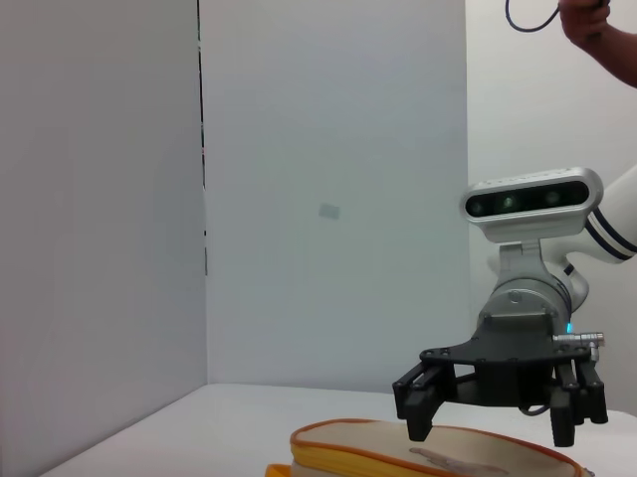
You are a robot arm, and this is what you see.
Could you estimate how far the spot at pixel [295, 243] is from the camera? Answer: 90.8 centimeters.
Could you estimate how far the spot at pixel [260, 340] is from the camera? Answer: 92.6 centimeters.
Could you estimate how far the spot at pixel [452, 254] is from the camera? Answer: 84.6 centimeters.
